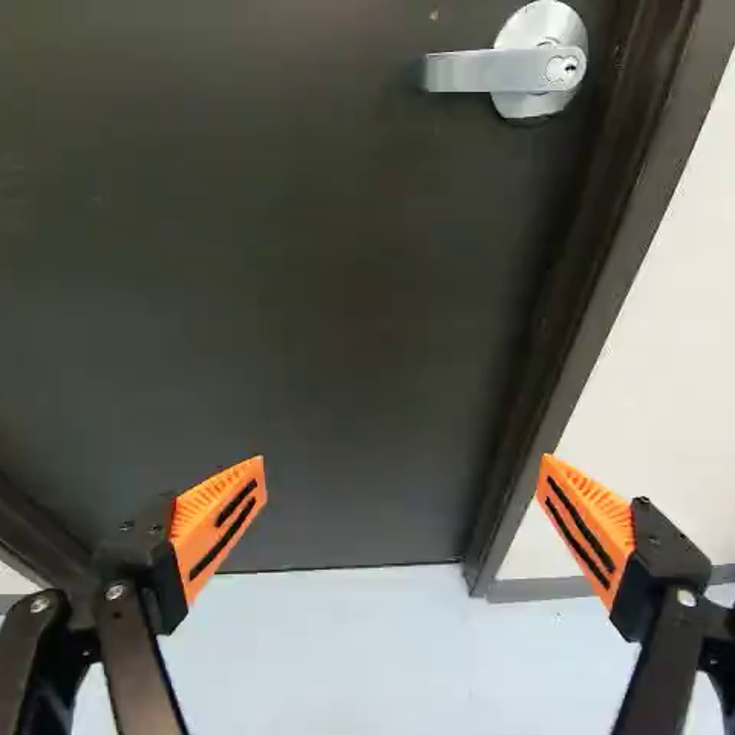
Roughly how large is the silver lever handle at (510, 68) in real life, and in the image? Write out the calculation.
Real size ≈ 12.3 cm
Edges: (424, 68), (585, 68)
Apparent size = 585 − 424 = 161 px
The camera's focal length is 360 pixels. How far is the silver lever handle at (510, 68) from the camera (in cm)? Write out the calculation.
Depth = focal length × real size ÷ apparent size = 360 × 12.3 ÷ 161 = 27.5 cm
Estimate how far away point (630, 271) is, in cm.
35.9
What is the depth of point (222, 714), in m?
0.720
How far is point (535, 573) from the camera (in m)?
0.832
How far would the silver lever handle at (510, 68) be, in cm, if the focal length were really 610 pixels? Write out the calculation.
Depth = focal length × real size ÷ apparent size = 610 × 12.3 ÷ 161 = 46.6 cm
